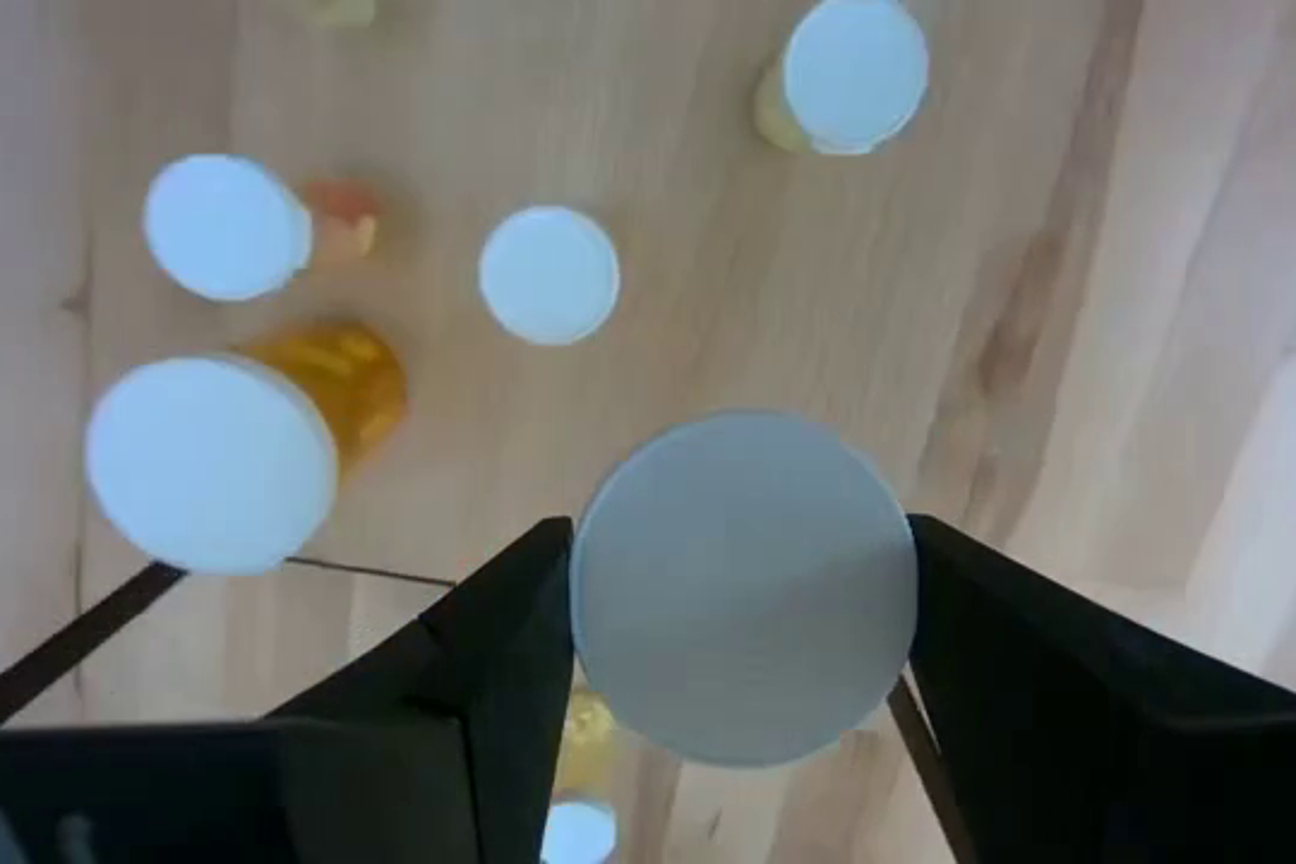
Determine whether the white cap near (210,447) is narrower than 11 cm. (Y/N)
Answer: Y.
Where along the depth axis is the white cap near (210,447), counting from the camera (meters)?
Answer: It's about 0.149 m away.
